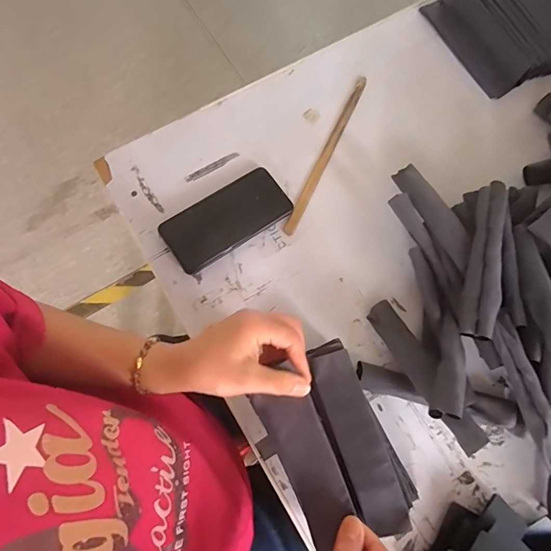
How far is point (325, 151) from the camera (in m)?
0.554
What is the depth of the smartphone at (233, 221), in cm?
51.7
